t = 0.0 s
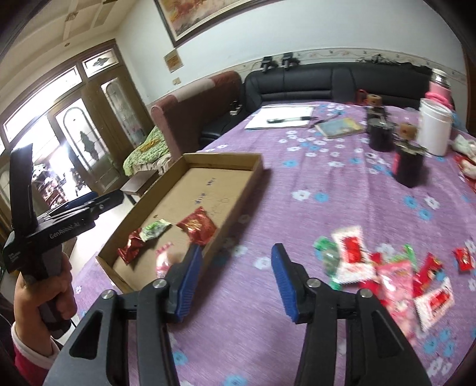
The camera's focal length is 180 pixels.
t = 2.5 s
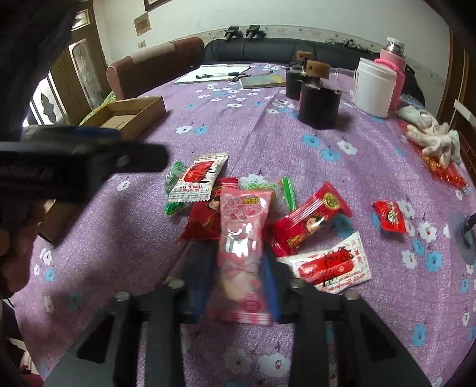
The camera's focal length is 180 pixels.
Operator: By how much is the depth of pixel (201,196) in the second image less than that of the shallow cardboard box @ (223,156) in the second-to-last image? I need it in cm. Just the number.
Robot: 21.6
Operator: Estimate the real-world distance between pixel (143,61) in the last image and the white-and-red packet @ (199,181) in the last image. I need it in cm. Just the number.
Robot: 146.6
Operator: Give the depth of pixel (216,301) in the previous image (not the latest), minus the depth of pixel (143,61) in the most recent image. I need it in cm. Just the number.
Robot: -75.7
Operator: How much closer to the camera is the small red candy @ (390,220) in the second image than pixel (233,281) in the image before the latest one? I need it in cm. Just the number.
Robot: 8.7
